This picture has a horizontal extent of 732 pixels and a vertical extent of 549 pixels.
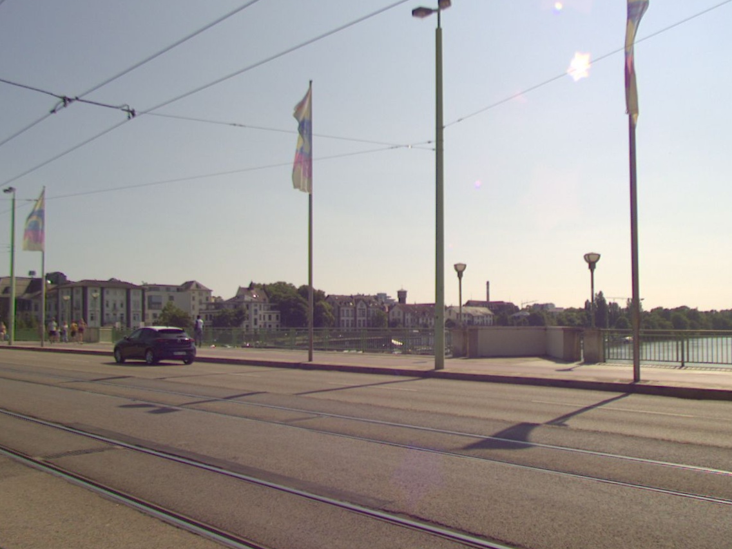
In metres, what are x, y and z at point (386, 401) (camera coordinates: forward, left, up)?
(12.08, -0.41, -2.34)

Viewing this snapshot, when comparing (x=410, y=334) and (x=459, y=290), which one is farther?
(x=410, y=334)

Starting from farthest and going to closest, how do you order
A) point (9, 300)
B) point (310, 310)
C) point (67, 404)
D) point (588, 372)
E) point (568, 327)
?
point (9, 300), point (310, 310), point (568, 327), point (588, 372), point (67, 404)

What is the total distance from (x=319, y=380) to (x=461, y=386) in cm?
417

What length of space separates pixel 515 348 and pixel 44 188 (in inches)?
1318

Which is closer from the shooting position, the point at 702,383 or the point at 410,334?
the point at 702,383

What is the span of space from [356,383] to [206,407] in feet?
20.8

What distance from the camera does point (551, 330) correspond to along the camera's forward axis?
2267cm

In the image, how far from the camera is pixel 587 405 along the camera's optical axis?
11.5 m

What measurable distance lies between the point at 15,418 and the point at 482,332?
16528 mm

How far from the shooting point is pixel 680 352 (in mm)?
18319

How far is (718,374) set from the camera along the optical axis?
51.2ft

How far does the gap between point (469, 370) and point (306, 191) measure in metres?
8.88

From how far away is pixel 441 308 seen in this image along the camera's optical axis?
18.8 metres

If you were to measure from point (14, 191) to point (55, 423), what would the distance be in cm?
4332

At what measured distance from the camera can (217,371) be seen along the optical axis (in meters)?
21.5

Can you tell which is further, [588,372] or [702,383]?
[588,372]

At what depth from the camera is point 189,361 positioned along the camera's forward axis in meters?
24.2

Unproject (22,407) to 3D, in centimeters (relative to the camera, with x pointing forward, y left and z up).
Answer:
(1090, 560, -213)

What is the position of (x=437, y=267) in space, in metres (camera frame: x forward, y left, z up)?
(18.94, -2.15, 0.20)

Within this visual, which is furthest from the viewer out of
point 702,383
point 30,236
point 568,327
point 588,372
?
point 30,236

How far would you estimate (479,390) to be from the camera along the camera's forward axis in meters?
14.4

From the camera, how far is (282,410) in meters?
10.2
